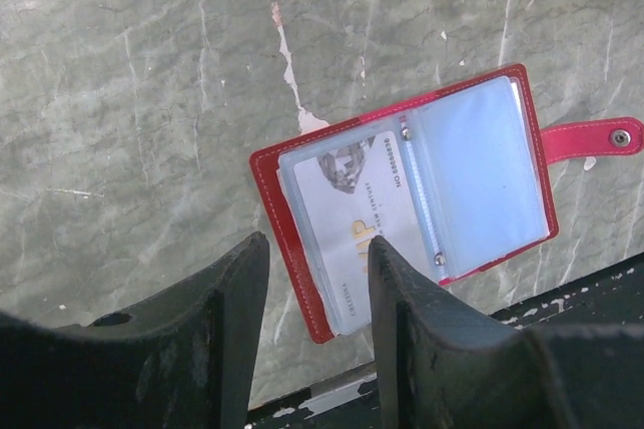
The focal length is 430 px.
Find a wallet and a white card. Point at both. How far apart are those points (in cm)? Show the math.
Wallet: at (474, 162), depth ≈ 22.7 cm
White card: at (353, 213), depth ≈ 20.9 cm
Gap in the image plane ≈ 7.0 cm
Depth gap = 22.7 - 20.9 = 1.8 cm
Straight-line distance = √(gap in the image plane² + depth gap²) = √(7.0² + 1.8²) = 7.2 cm
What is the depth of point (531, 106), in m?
0.241
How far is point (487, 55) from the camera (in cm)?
23.4
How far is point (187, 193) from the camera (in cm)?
19.8
